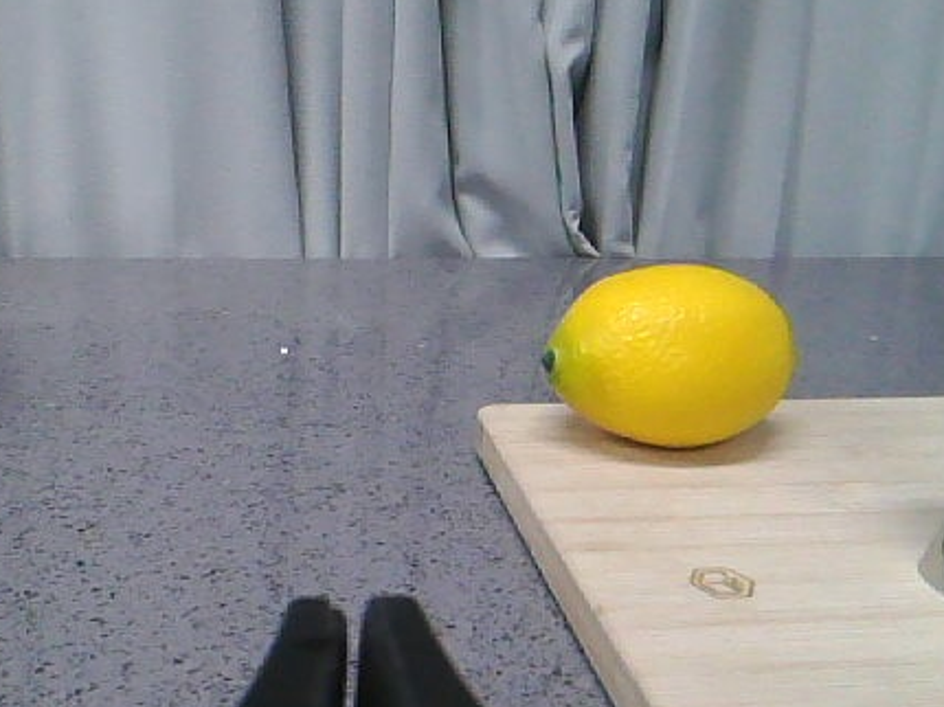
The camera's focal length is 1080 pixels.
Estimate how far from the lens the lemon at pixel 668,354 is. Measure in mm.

354 millimeters.

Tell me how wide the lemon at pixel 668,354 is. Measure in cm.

7.8 centimeters.

